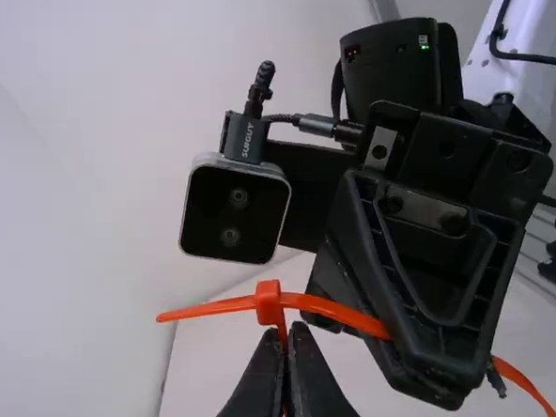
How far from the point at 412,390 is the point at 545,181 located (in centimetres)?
9.3

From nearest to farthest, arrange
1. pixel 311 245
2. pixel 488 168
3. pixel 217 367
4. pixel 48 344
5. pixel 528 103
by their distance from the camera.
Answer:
pixel 488 168 → pixel 311 245 → pixel 528 103 → pixel 48 344 → pixel 217 367

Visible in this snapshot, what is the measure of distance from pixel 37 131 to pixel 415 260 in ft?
3.045

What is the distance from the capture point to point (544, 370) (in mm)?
437

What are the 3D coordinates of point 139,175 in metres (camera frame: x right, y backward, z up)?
(-0.331, -0.880, 0.080)

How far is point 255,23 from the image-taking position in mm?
809

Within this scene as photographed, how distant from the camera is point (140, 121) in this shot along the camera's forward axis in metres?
0.843

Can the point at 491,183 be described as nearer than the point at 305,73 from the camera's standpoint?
Yes

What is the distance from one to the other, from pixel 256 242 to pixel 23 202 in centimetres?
72.5

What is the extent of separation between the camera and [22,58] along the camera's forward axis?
0.775 meters

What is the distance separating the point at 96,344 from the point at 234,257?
64.9 cm

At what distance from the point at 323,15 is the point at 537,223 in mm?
609

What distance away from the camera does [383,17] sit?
80.9cm

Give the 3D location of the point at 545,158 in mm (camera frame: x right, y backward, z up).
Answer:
(92, -123, 17)

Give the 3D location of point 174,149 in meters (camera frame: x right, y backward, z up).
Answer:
(-0.245, -0.872, 0.139)

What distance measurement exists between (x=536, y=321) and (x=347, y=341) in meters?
0.283

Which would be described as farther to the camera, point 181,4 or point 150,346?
point 150,346

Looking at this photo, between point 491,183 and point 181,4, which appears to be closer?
point 491,183

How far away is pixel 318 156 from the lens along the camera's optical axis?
6.44 inches

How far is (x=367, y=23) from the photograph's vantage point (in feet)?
2.747

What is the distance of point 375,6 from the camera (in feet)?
2.627

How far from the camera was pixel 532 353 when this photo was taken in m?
0.461

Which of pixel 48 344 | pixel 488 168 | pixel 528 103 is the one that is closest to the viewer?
pixel 488 168
